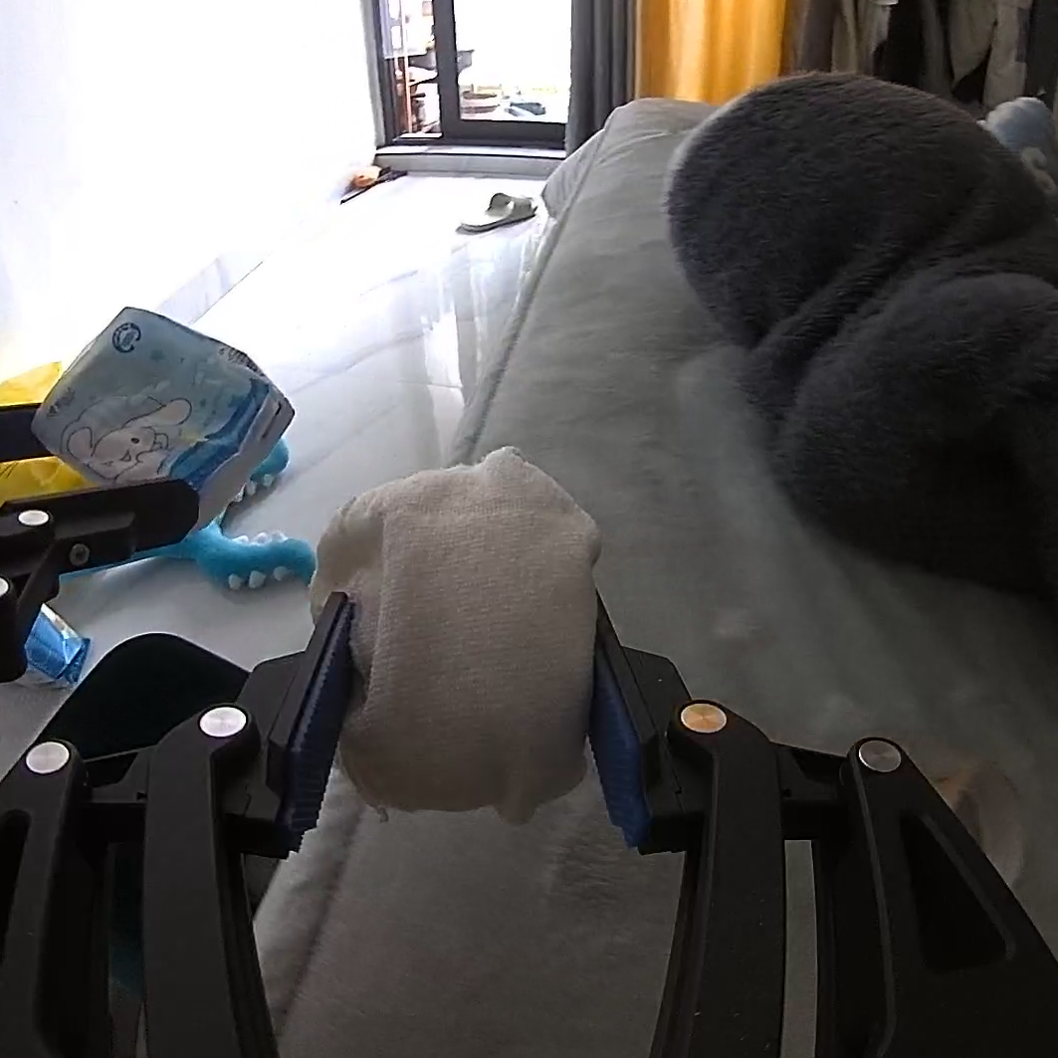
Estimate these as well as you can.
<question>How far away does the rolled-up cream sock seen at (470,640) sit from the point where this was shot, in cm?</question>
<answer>9.6cm.</answer>
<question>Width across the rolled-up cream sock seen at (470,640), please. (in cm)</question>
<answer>4.2cm.</answer>
